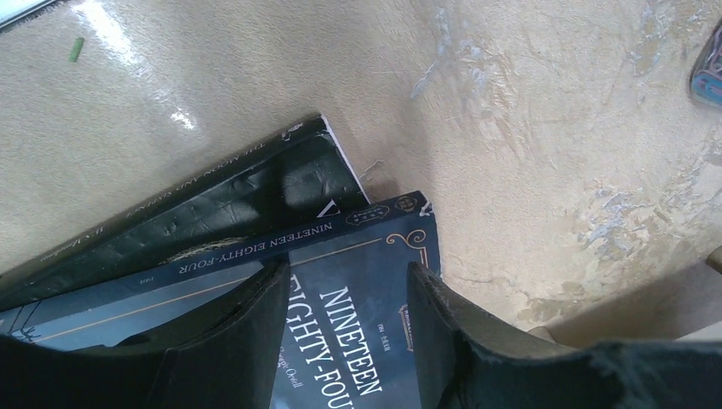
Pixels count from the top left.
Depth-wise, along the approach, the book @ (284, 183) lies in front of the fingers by 26 millimetres.
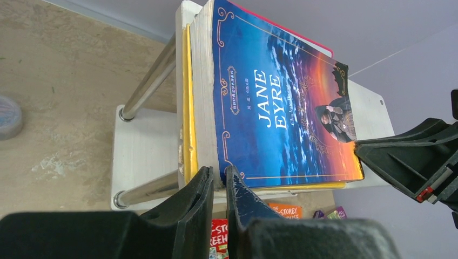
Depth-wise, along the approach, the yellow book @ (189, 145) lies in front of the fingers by 21 millimetres.
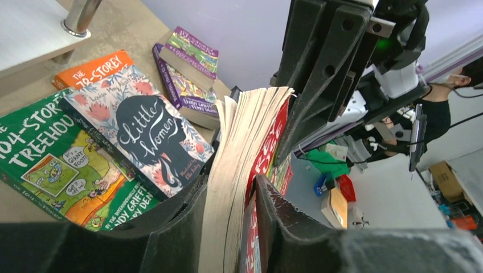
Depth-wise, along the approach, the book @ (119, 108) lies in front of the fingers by 184 millimetres.
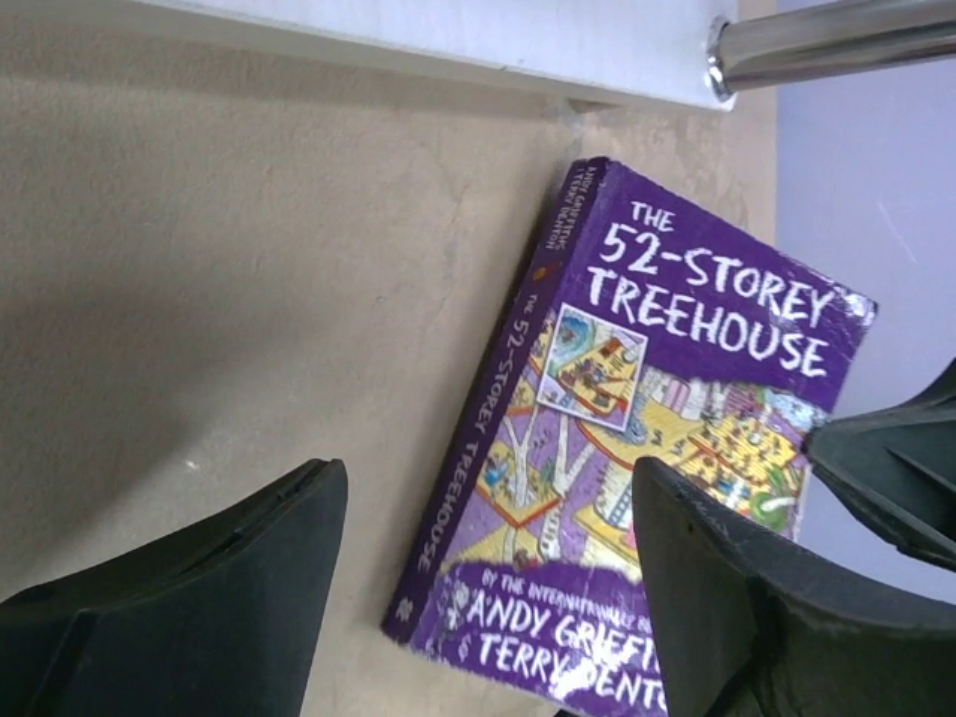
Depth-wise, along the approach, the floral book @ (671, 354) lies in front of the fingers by 92 millimetres.
